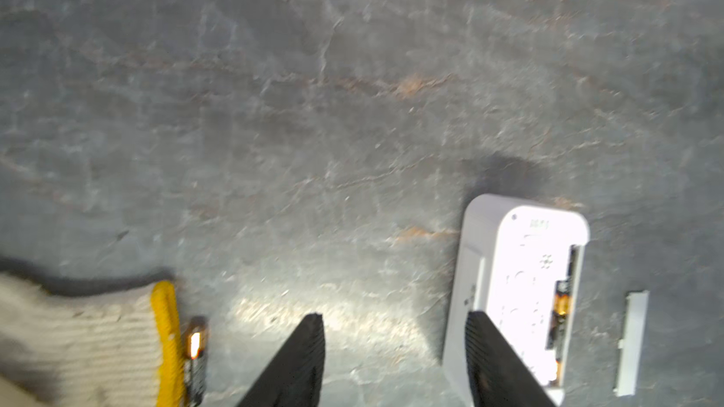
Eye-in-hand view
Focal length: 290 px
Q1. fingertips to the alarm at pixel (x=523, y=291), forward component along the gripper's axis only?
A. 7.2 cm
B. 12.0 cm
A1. A.

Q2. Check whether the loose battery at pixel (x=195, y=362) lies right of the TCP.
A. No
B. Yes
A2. A.

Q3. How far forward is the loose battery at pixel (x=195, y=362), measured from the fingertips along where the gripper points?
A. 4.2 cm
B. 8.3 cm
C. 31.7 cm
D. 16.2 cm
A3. A.

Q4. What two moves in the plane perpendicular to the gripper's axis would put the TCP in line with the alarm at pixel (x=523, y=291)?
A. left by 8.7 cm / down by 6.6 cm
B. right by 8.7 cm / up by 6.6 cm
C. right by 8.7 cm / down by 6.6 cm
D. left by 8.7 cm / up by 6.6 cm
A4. C.

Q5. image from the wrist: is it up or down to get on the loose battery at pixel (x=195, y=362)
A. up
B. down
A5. B.

